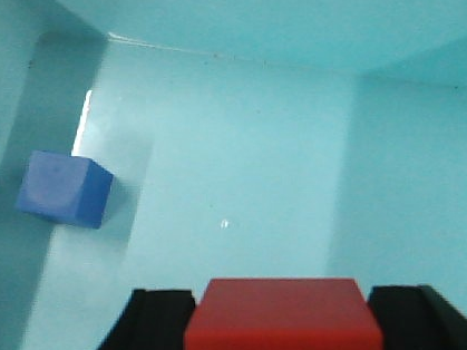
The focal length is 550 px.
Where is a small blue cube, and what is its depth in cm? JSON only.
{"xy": [65, 188], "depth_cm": 30.7}
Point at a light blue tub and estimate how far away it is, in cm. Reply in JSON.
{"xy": [377, 120], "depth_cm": 35.0}
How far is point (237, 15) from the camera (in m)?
0.313
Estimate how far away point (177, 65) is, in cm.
36.3
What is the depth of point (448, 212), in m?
0.333
